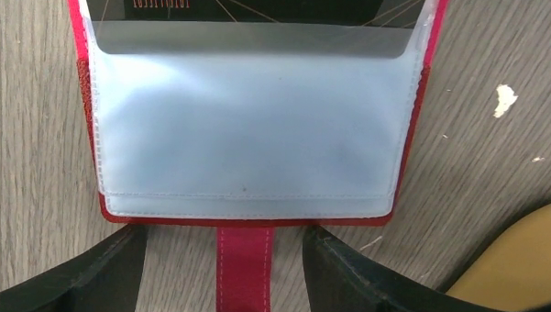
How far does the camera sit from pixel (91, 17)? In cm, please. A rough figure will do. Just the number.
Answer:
10
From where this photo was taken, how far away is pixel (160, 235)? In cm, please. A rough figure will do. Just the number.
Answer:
15
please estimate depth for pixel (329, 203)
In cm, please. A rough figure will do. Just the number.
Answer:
13
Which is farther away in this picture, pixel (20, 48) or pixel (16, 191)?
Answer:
pixel (16, 191)
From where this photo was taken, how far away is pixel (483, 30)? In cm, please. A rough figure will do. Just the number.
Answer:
12
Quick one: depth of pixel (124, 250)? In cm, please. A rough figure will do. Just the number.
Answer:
11
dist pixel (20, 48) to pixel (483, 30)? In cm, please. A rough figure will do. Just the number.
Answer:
13
